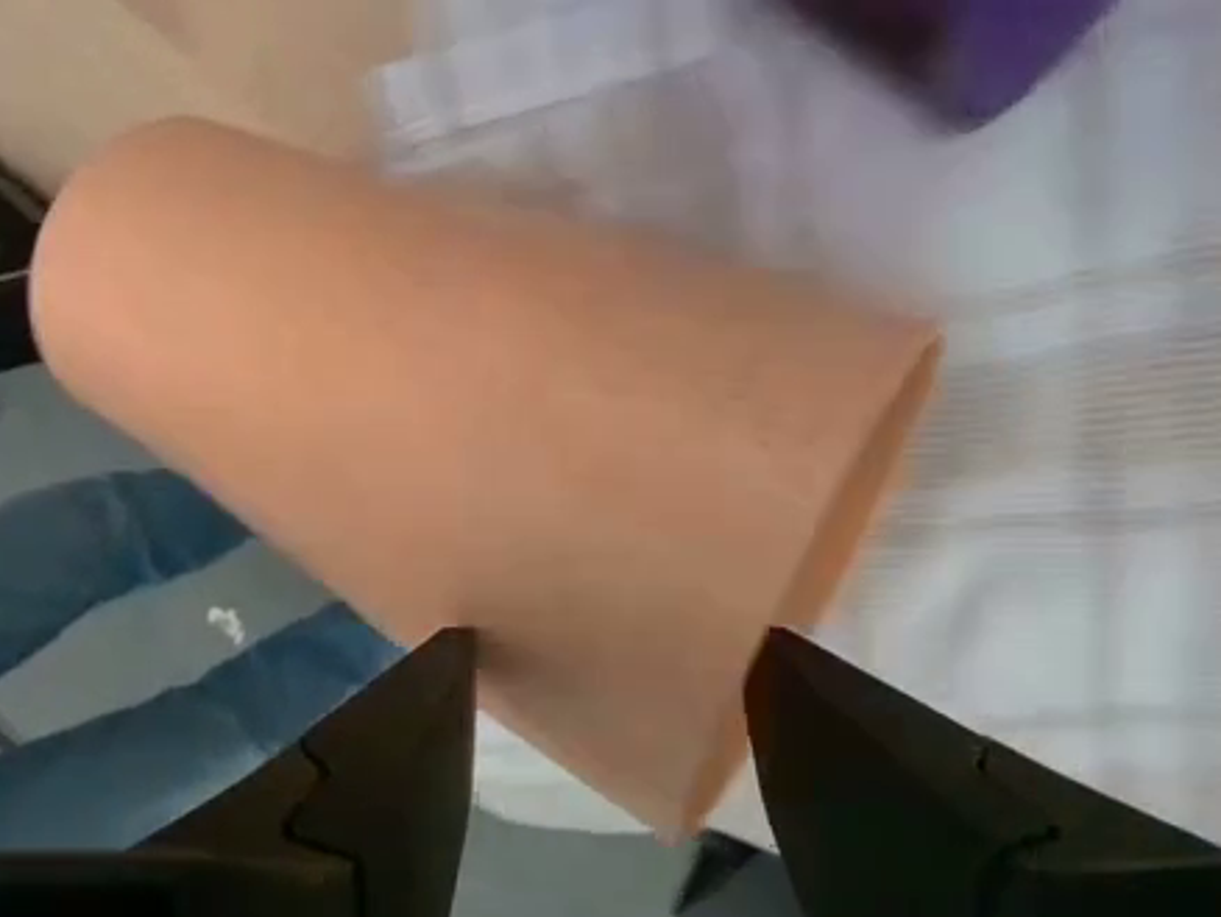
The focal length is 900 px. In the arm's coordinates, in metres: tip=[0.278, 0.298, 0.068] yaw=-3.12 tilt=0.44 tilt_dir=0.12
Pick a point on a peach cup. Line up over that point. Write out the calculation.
Peach cup: pixel (464, 489)
Spot straight below the gripper: (626, 661)
Offset right in the picture ≈ -0.023 m
Offset up in the picture ≈ 0.017 m
Picture right, in the arm's axes = (cos(yaw), sin(yaw)) = (cos(-3.12), sin(-3.12)) = (-1.000, -0.022)
Picture up, in the arm's axes = (-sin(yaw), cos(yaw)) = (0.022, -1.000)
Move = offset right × picture right + offset up × picture up = -0.023 × (-1.000, -0.022) + 0.017 × (0.022, -1.000) = (0.023, -0.016) m
Goal = tip + move = (0.278, 0.298) + (0.023, -0.016) = (0.301, 0.282) m
Distance to move = √(0.023² + (-0.016)²) = 0.028 m
Lined up already (within 0.02 m)? 0.028 ≥ 0.02, so no
